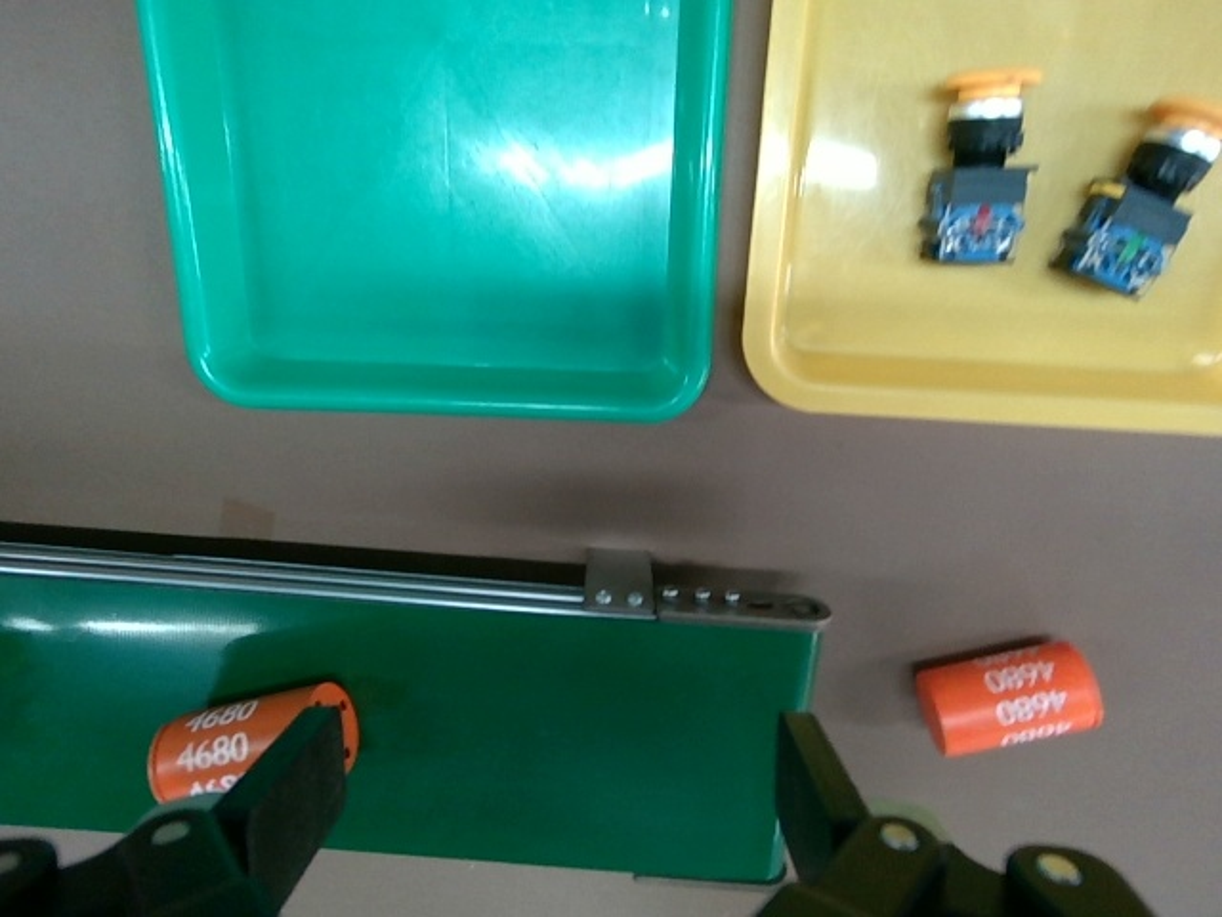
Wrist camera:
Which half, bottom or top, does the orange cylinder at (1024,696) occupy after the frame is given a three-quarter turn anticlockwise?
bottom
With the gripper at the image centre, which of its sides is less likely to bump the yellow tray at (860,325), left or right?
left
